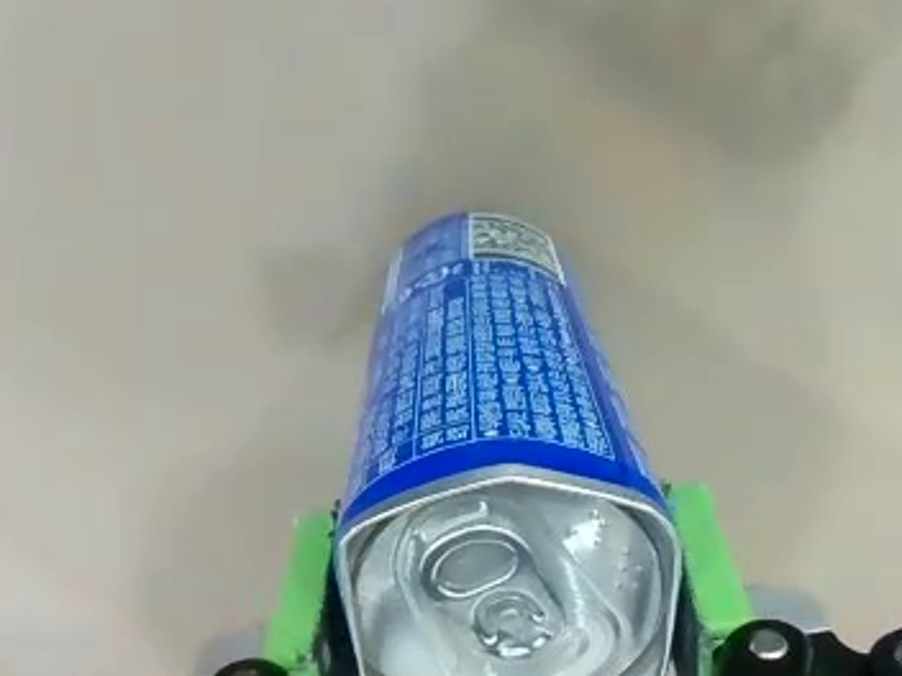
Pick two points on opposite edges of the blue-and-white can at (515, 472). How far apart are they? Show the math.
Real size ≈ 4.4 cm
Edge pixels: (340, 515), (636, 443)
Size in the image = √((636 - 340)² + (515 - 443)²) = 305 px
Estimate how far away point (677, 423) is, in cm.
26.5
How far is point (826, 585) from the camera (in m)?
0.282
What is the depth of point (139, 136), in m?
0.242
